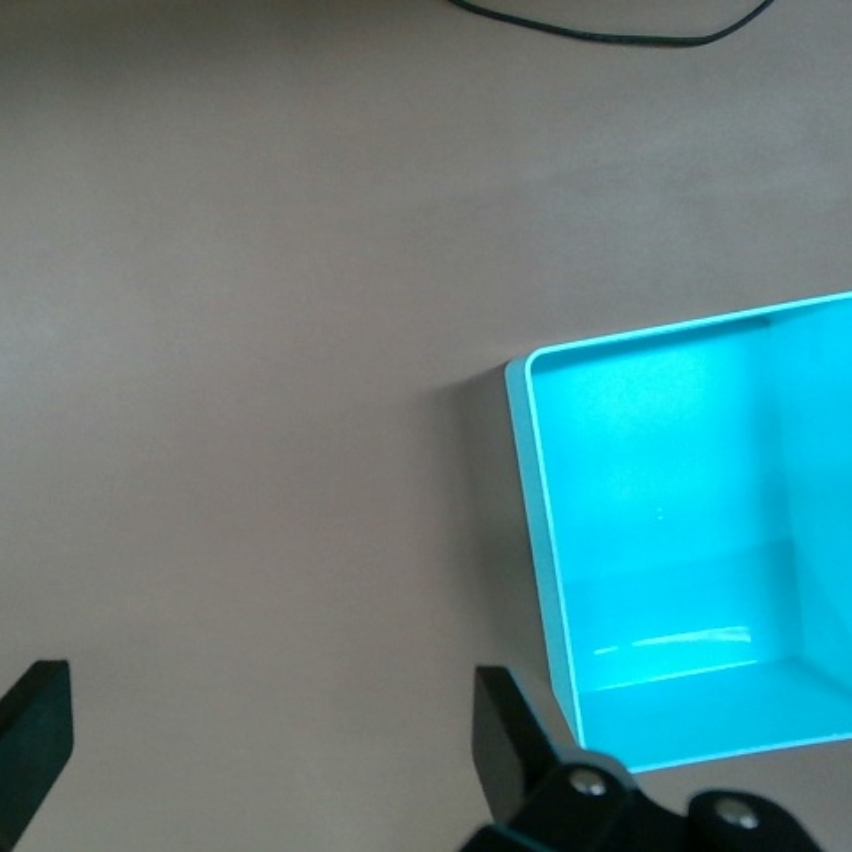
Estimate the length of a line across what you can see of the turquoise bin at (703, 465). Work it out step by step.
Actual size ≈ 33.7 cm
Opposite edges: (687, 322), (753, 750)
Size in pixels = √((753 − 687)² + (750 − 322)²) = 433 px
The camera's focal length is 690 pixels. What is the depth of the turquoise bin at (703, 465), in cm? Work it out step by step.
Depth = focal length × actual size ÷ size in pixels = 690 × 33.7 ÷ 433 = 53.7 cm
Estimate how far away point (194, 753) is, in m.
0.615
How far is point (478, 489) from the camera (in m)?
0.585
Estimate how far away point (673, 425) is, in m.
0.578
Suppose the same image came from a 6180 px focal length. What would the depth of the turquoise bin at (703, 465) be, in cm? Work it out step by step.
Depth = focal length × actual size ÷ size in pixels = 6180 × 33.7 ÷ 433 = 481.0 cm
